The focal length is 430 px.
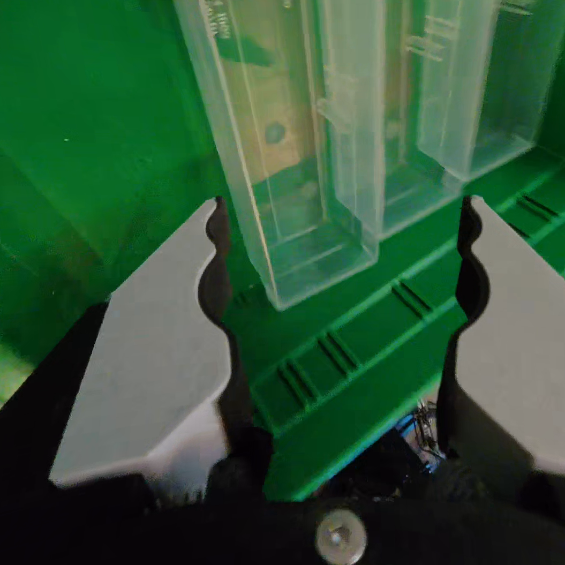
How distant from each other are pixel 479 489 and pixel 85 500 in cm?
5.2

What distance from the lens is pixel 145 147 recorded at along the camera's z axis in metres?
0.167

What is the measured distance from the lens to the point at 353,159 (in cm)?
18.2

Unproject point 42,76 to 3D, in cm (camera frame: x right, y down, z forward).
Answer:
(-7.2, -6.5, 14.0)

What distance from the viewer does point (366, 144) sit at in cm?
16.7

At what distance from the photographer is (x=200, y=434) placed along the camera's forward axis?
7.2 centimetres

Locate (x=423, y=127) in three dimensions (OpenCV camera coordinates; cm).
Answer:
(7.4, -8.1, 20.5)

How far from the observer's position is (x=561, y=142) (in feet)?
0.739

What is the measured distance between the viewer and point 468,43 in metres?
0.161

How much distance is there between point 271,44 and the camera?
15.9cm

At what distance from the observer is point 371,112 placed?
0.156 meters

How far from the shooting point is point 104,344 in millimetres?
86

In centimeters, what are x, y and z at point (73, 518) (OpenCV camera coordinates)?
(-2.5, 2.9, 6.3)
